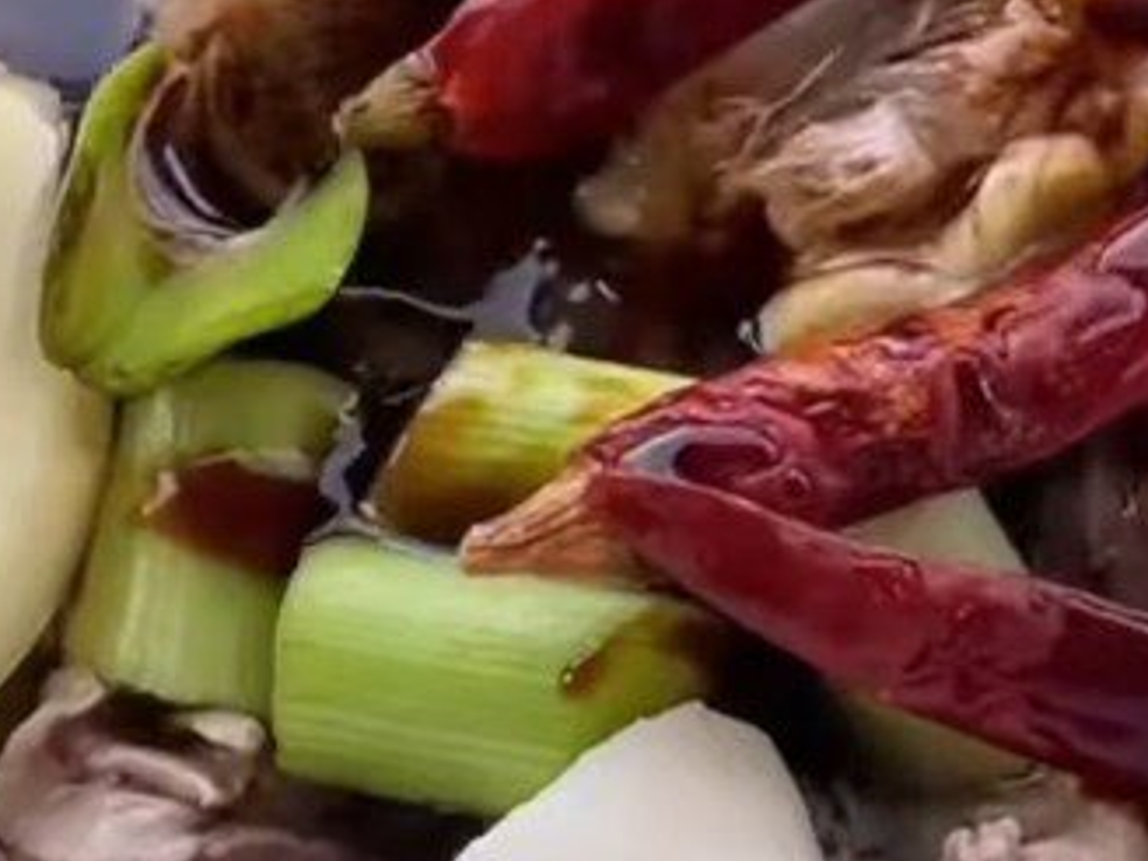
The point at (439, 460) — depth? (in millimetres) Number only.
388

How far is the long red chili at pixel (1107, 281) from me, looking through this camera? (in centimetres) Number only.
37.9

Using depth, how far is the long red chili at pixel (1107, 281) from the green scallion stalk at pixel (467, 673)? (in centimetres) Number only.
5.2

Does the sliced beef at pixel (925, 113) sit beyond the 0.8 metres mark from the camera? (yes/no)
No

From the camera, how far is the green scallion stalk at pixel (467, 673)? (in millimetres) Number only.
376

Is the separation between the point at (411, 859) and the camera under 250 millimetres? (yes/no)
No

